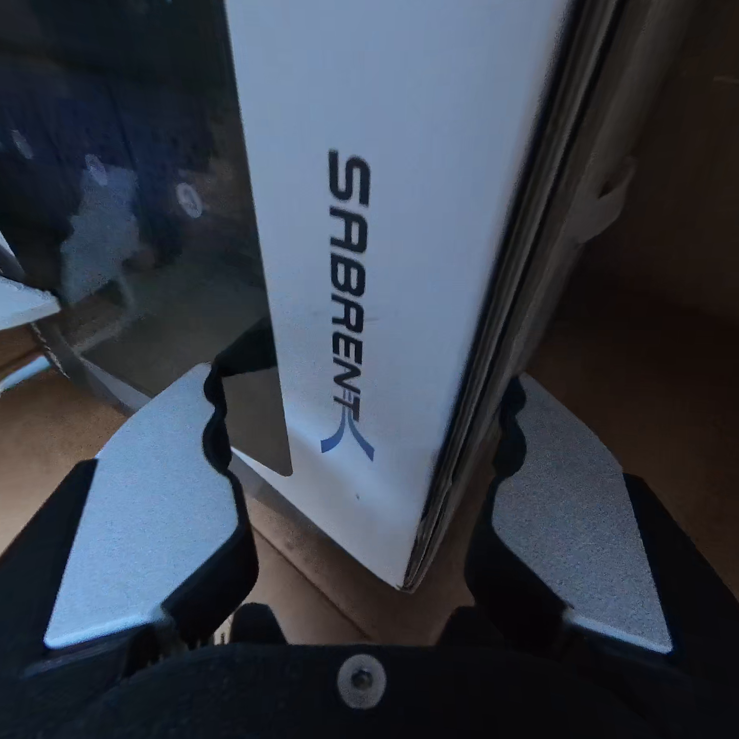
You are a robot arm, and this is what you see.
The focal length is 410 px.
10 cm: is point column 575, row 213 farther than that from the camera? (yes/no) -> No.
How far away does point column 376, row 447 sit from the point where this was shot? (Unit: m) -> Approximately 0.106 m.
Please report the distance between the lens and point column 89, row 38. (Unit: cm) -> Approximately 8.5 cm.
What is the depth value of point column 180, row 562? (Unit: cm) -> Approximately 6.3 cm.
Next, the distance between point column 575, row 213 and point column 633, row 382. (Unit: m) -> Approximately 0.267 m.
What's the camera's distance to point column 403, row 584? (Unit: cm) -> Approximately 13.8 cm.
